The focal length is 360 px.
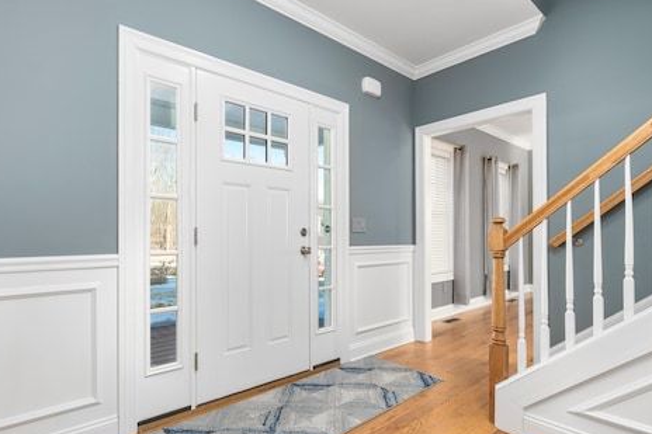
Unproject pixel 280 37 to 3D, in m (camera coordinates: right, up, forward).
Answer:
(-0.33, 1.24, 2.56)

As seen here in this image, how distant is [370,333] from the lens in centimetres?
311

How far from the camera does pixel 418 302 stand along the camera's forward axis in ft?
11.6

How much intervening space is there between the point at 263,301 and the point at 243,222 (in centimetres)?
54

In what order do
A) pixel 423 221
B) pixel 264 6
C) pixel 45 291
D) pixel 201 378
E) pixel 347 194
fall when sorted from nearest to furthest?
1. pixel 45 291
2. pixel 201 378
3. pixel 264 6
4. pixel 347 194
5. pixel 423 221

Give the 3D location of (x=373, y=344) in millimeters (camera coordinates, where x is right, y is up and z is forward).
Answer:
(391, -1101, 3106)

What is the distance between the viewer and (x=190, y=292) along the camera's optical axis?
2007mm

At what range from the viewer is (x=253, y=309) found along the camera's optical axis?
7.60 feet

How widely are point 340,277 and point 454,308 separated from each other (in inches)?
102

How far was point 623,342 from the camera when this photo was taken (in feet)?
5.27

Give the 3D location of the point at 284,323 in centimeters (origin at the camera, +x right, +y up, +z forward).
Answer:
(-30, -75, 248)

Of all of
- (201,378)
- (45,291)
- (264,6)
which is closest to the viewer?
(45,291)

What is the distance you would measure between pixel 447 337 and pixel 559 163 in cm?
188

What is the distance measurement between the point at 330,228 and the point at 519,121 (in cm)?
383

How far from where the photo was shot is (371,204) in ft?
10.5

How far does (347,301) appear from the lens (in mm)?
2911

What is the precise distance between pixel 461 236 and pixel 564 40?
2607 mm

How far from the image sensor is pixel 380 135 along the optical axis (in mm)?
3327

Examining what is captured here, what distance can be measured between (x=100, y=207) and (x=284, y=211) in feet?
3.80

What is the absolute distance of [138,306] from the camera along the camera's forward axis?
1.79m

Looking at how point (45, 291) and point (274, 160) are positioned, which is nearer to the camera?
point (45, 291)

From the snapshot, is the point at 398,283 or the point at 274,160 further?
the point at 398,283

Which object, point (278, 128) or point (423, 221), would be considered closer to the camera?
point (278, 128)
